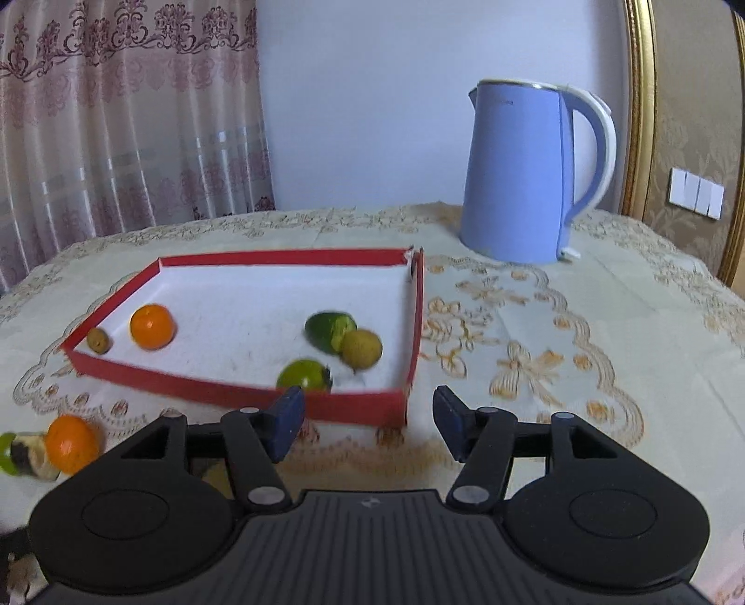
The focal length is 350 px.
1. Could you check which is nearer to the camera, the yellowish fruit seen at 362,349 or the blue kettle?
the yellowish fruit
2. For the green-yellow fruit seen at 305,374 and the small brown fruit seen at 98,339, which is farther from the camera?
the small brown fruit
3. How far is it from the blue kettle seen at 517,171 over to the green-yellow fruit seen at 305,374?
32.4 cm
